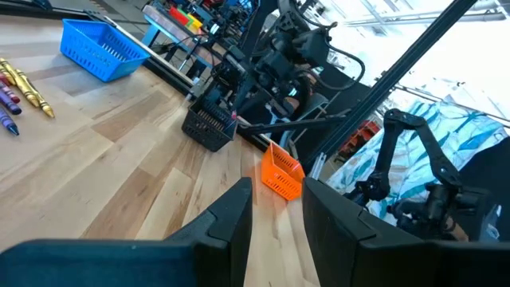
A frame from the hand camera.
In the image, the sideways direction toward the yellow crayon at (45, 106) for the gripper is left.
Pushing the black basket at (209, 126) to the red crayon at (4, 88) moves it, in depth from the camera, closer
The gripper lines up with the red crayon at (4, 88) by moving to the left.
